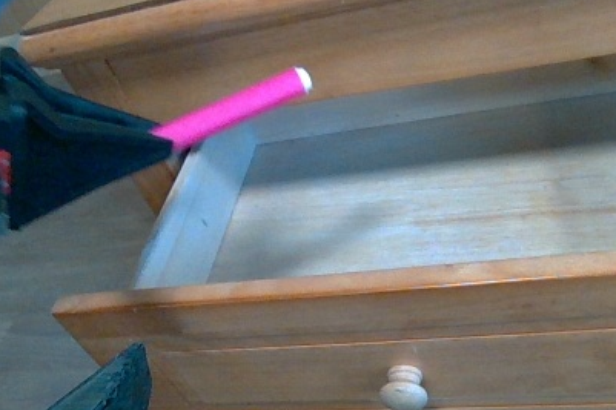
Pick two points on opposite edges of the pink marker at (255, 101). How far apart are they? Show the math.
Physical size ≈ 7.8 cm
Edge pixels: (167, 140), (309, 78)
Size in pixels = √((309 - 167)² + (140 - 78)²) = 155 px
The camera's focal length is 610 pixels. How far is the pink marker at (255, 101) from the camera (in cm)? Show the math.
Distance from the camera = focal length · physical size / size in pixels = 610 · 7.8 / 155 = 30.7 cm
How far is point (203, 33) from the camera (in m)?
0.379
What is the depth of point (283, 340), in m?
0.325
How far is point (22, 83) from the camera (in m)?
0.271
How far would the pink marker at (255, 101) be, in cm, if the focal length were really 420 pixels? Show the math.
Distance from the camera = focal length · physical size / size in pixels = 420 · 7.8 / 155 = 21.1 cm
